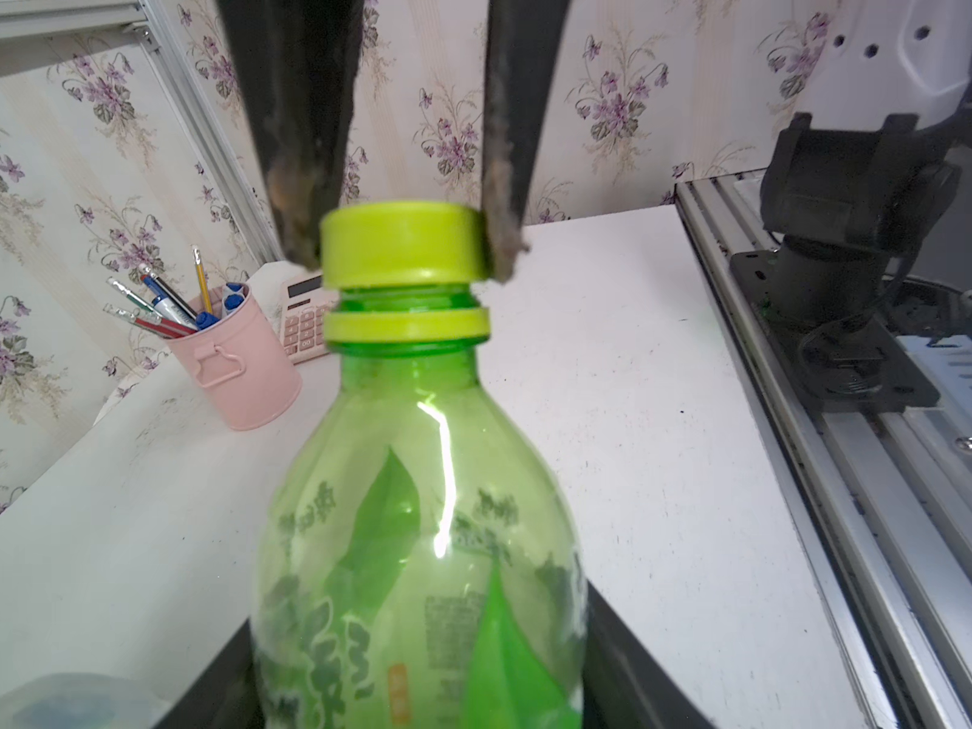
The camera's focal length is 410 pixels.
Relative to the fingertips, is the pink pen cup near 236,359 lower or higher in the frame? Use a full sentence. In the frame, the pink pen cup near 236,359 appears higher than the fingertips.
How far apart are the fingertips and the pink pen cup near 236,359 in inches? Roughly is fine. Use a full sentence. Measured from the fingertips, the pink pen cup near 236,359 is 14 in away.
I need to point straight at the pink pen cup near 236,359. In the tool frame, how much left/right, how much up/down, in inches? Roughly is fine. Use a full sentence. To center the pink pen cup near 236,359 on the tool axis, the gripper moves 7 in left and 3 in down.
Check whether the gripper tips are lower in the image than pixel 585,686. No.
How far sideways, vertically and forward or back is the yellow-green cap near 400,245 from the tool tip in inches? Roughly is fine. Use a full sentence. The end effector reaches the yellow-green cap near 400,245 with its fingertips after moving 0 in left, 3 in up and 0 in forward.
